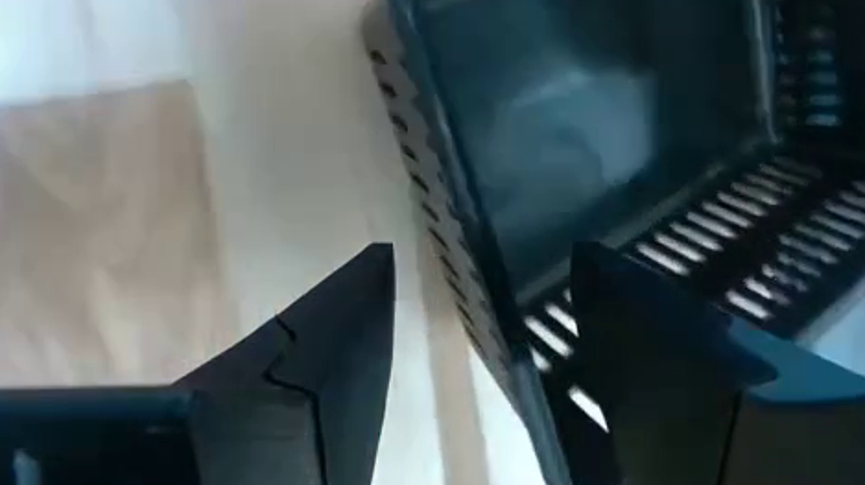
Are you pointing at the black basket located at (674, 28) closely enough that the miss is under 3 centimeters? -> No.
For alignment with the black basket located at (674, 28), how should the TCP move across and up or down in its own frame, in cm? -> right: 6 and up: 3
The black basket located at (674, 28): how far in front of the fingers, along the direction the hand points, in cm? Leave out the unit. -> 8
